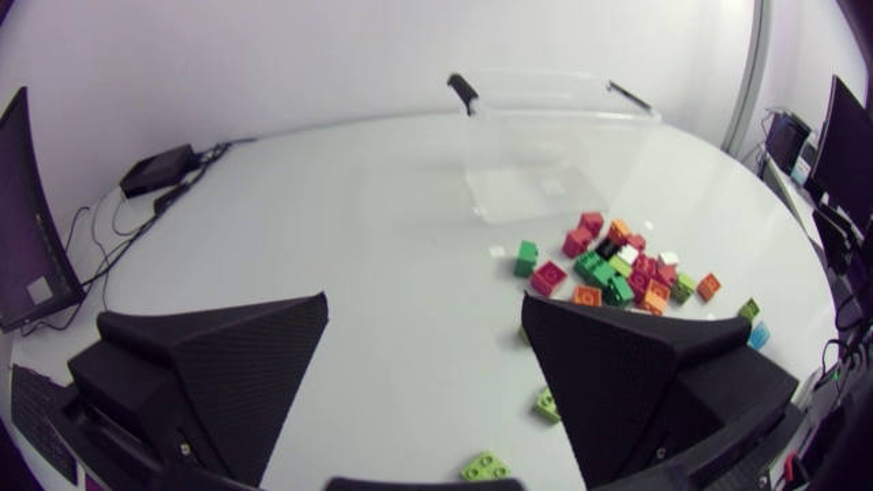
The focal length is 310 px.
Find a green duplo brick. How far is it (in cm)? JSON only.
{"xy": [525, 261], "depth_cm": 34.4}
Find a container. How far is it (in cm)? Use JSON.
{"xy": [562, 127], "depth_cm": 31.6}
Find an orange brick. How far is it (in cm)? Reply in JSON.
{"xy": [587, 293], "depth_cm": 31.5}
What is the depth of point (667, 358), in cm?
3.8
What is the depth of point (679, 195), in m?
0.47
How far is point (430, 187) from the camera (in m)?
0.51
